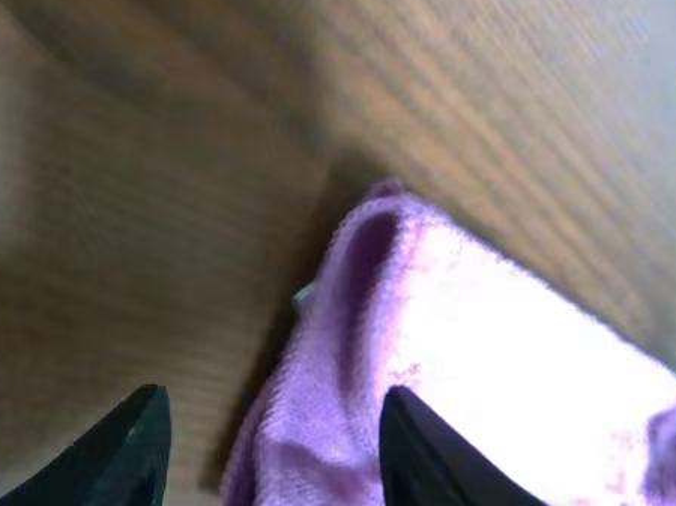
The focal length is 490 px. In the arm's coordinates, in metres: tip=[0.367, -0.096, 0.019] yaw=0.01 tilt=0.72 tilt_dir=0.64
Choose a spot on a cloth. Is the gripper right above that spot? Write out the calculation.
Cloth: at (431, 319)
Going straight down, the gripper lands at: (200, 369)
Gap right in the image ≈ 0.075 m
Gap up in the image ≈ 0.004 m
Image right, in the arm's axes = (cos(yaw), sin(yaw)) = (cos(0.01), sin(0.01)) = (1.000, 0.010)
Image up, in the arm's axes = (-sin(yaw), cos(yaw)) = (-0.010, 1.000)
Move = gap right · image right + gap up · image up = 0.075 · (1.000, 0.010) + 0.004 · (-0.010, 1.000) = (0.075, 0.005) m
Target = tip + move = (0.367, -0.096) + (0.075, 0.005) = (0.442, -0.091) m
Length of the move = √(0.075² + 0.005²) = 0.075 m
Lined up (within 0.02 m)? 0.075 ≥ 0.02, so no
